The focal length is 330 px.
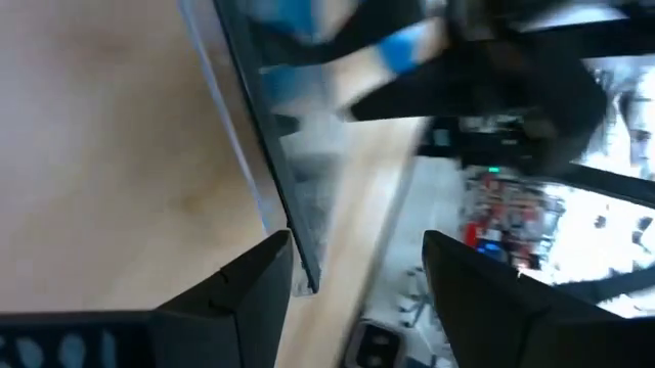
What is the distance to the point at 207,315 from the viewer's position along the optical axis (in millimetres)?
56

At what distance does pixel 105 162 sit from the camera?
14.1cm

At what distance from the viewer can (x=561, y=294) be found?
6.5 centimetres

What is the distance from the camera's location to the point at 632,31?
5.15 inches

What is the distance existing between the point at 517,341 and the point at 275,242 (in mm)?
61

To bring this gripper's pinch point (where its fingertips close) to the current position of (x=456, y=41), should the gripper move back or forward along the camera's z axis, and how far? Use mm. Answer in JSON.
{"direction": "forward", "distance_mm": 43}

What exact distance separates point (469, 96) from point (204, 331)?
147 millimetres

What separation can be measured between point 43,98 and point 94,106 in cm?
1.7

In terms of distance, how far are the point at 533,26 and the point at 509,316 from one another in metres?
0.134

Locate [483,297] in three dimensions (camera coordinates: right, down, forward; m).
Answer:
(0.034, 0.024, 0.072)

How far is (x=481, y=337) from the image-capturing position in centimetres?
7.3

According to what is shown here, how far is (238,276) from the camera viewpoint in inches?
2.80

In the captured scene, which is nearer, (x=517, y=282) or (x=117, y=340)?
(x=117, y=340)

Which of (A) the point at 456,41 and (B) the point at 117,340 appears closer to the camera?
(B) the point at 117,340

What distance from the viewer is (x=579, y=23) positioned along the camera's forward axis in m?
0.138

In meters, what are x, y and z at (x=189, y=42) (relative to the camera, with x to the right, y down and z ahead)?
(-0.074, -0.076, 0.172)

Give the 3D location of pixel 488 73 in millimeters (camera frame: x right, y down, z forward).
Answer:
(71, -51, 148)

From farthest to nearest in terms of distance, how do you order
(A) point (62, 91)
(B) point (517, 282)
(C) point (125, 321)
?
(A) point (62, 91), (B) point (517, 282), (C) point (125, 321)

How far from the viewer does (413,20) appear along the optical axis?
17.4cm

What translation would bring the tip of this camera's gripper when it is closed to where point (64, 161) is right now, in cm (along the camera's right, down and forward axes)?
(-11.4, -2.9, 1.8)

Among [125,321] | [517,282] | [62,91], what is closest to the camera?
[125,321]

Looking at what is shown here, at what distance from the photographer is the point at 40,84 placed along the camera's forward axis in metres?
0.120

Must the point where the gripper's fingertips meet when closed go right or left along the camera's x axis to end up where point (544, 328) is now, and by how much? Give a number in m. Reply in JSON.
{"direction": "right", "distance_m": 0.026}

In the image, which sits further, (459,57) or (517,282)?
(459,57)

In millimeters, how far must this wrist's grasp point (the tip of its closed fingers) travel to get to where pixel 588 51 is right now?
128

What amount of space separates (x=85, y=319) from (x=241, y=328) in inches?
1.21

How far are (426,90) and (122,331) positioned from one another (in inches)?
5.78
